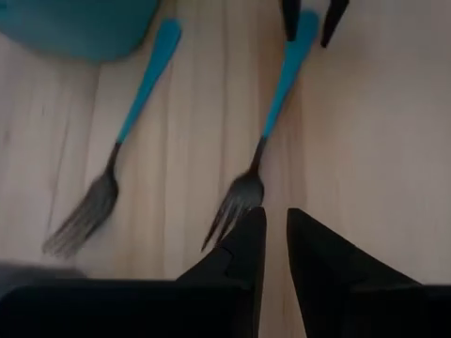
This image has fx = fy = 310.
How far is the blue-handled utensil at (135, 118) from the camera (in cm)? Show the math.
True size ≈ 16.6 cm
Endpoints: (63, 255), (180, 36)
Apparent size = sqrt((180 - 63)^2 + (255 - 36)^2) = 248 px
Depth = focal length * true size / apparent size = 310 * 16.6 / 248 = 20.8 cm
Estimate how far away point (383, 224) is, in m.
0.17
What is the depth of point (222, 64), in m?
0.21
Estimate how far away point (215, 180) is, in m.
0.19
